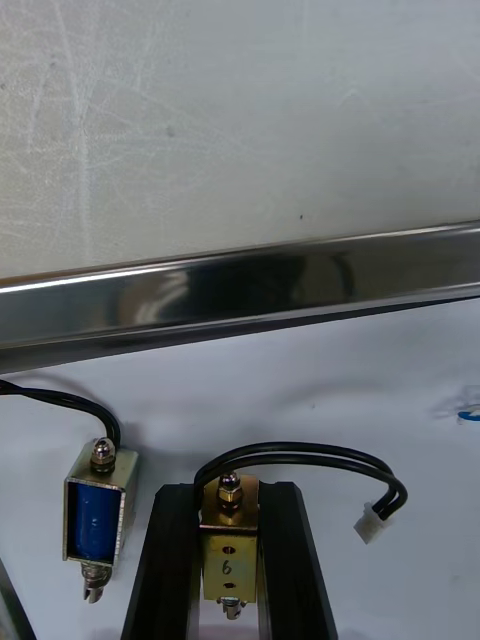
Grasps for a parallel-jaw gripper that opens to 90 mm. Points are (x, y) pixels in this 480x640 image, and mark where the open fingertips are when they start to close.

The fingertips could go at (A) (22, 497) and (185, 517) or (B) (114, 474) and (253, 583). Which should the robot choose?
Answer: A

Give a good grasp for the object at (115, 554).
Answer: [[34, 512], [171, 528]]

